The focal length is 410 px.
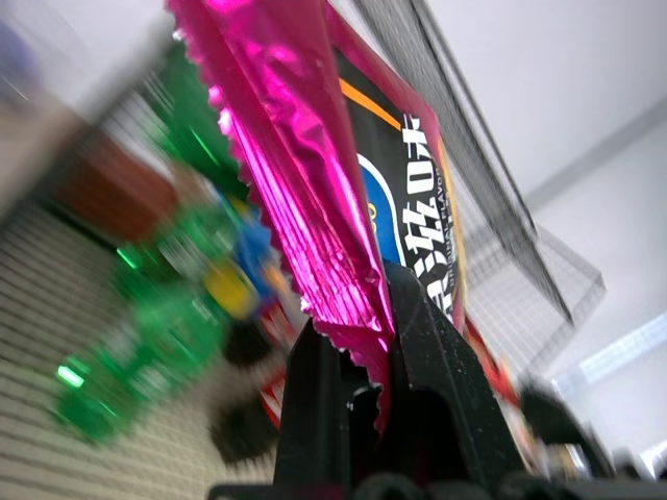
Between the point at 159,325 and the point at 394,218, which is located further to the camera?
the point at 159,325

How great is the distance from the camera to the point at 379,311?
0.065 m

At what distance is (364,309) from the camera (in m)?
0.065

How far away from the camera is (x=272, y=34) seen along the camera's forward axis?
0.212 feet

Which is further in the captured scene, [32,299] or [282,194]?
[32,299]

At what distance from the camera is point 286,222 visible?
6.2 centimetres

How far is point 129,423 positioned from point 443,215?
263 millimetres

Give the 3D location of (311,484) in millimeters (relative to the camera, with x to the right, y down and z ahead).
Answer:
(-3, 33, 57)

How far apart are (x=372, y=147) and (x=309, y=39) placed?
0.044 meters

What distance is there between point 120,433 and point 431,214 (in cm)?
28.1

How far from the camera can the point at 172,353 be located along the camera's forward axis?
249mm

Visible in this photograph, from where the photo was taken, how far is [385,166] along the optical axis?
113mm

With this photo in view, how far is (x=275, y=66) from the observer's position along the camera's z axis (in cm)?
6.3

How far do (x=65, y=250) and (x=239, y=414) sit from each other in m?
0.207

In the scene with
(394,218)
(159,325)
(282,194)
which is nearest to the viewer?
(282,194)

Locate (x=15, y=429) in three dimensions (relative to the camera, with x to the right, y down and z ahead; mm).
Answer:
(-189, 106, 239)

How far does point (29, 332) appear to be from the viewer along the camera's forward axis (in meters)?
0.278
